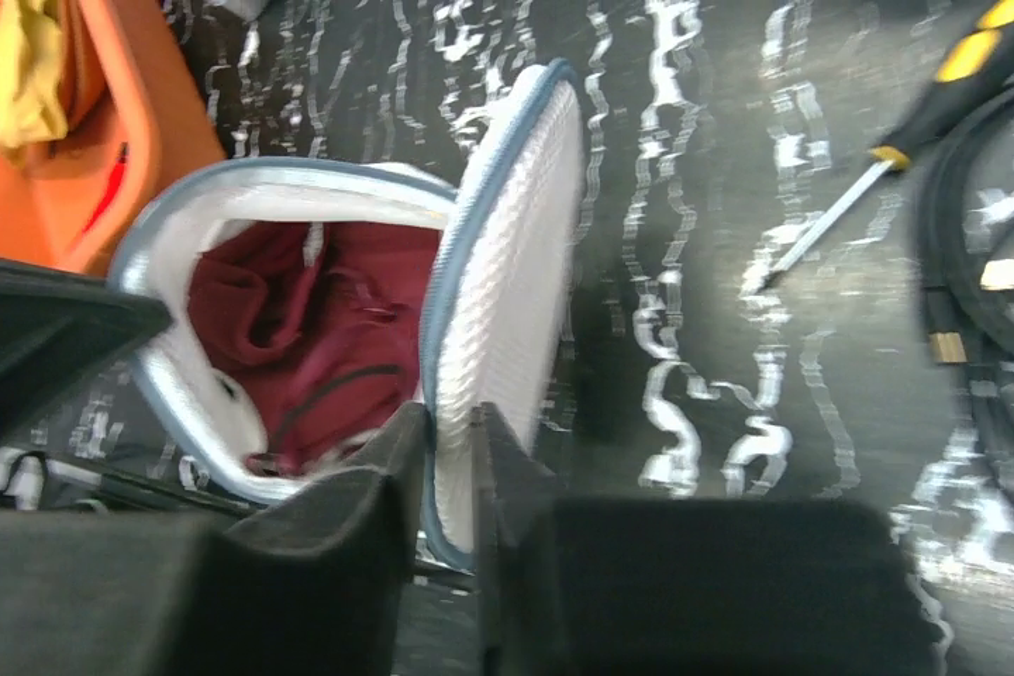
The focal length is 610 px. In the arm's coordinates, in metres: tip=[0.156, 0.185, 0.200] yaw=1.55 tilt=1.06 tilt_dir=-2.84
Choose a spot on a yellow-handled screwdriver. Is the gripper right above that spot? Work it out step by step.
Yellow-handled screwdriver: pixel (1009, 34)
Where the gripper would land: (445, 416)
Offset right in the image ≈ 0.153 m
Offset up in the image ≈ 0.142 m
Image right, in the arm's axes = (cos(yaw), sin(yaw)) = (cos(1.55), sin(1.55)) = (0.021, 1.000)
Image up, in the arm's axes = (-sin(yaw), cos(yaw)) = (-1.000, 0.021)
Move = offset right · image right + offset up · image up = 0.153 · (0.021, 1.000) + 0.142 · (-1.000, 0.021) = (-0.139, 0.156) m
Goal = tip + move = (0.156, 0.185) + (-0.139, 0.156) = (0.017, 0.341) m
Length of the move = √((-0.139)² + 0.156²) = 0.209 m
Lined up (within 0.02 m)? 0.209 ≥ 0.02, so no
